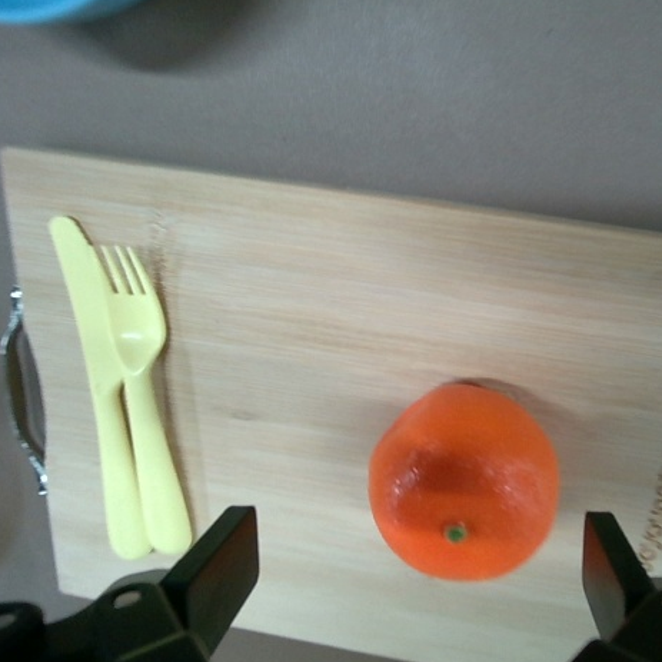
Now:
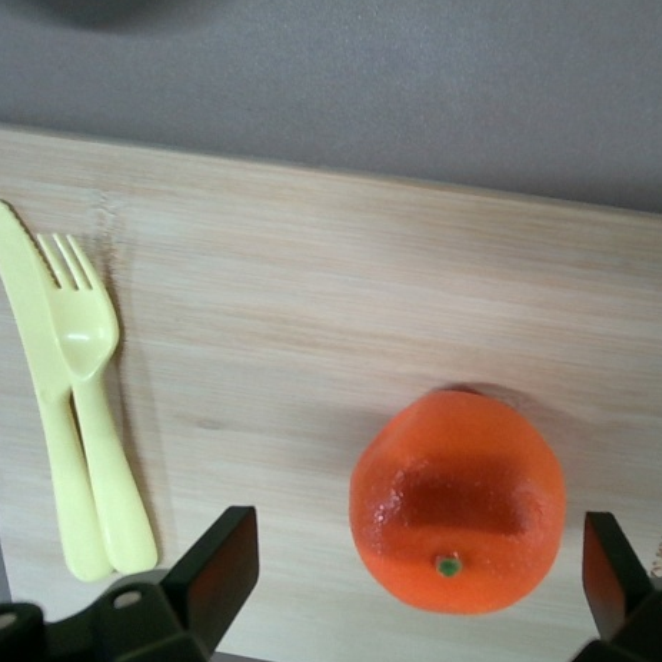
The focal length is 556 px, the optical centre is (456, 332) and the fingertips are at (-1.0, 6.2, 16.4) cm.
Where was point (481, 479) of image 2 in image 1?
[484, 458]
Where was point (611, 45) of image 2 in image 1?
[598, 84]
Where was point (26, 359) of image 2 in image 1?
[83, 356]
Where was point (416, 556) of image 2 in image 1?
[427, 525]
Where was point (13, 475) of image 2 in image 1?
[65, 461]
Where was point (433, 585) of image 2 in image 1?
[442, 551]
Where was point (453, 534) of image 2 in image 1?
[460, 505]
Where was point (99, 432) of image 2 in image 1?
[145, 422]
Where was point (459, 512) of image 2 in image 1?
[465, 487]
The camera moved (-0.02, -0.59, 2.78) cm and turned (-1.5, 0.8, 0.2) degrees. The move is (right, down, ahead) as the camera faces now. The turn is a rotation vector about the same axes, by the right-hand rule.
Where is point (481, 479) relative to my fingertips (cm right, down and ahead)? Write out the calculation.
Same point in image 1: (484, 458)
Lens distortion: small
Corrected for the turn = (484, 458) rotated by (1.5, -0.8, -0.2) degrees = (476, 443)
Disparity in y = 443 - 479 = -36 px
Pixels from centre = 443 - 332 = 111 px
Depth = (focal length · move down - pixels from centre · move ahead) / disparity = (556 · (-0.59) - 111 · 2.78) / (-36) = (-328.04 - 308.58) / (-36) = -636.62 / (-36) = 17.7 cm
Right of the camera = (x - centre x) · depth / focal length = (481 - 456) · 17.7 / 556 = 0.8 cm
Down from the camera = (y - centre y) · depth / focal length = (479 - 332) · 17.7 / 556 = 4.7 cm
From the fingertips = (right, down, depth) - fingertips = (0.8, 4.7, 17.7) - (-1.0, 6.2, 16.4) = (1.8, -1.5, 1.3) cm
Would the fingertips close on that exact spot? maybe
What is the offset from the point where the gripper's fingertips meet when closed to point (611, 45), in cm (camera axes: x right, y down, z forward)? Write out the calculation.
Same point in image 1: (598, 84)
Lens distortion: small
Corrected for the turn = (598, 84) rotated by (1.5, -0.8, -0.2) degrees = (591, 67)
Disparity in y = 67 - 45 = 22 px
Pixels from centre = 67 - 332 = -265 px
Depth = (focal length · move down - pixels from centre · move ahead) / disparity = (556 · (-0.59) - (-265) · 2.78) / 22 = (-328.04 - (-736.7)) / 22 = 408.66 / 22 = 18.6 cm
Right of the camera = (x - centre x) · depth / focal length = (611 - 456) · 18.6 / 556 = 5.2 cm
Down from the camera = (y - centre y) · depth / focal length = (45 - 332) · 18.6 / 556 = -9.6 cm
From the fingertips = (right, down, depth) - fingertips = (5.2, -9.6, 18.6) - (-1.0, 6.2, 16.4) = (6.2, -15.8, 2.2) cm
Would the fingertips close on that exact spot? no
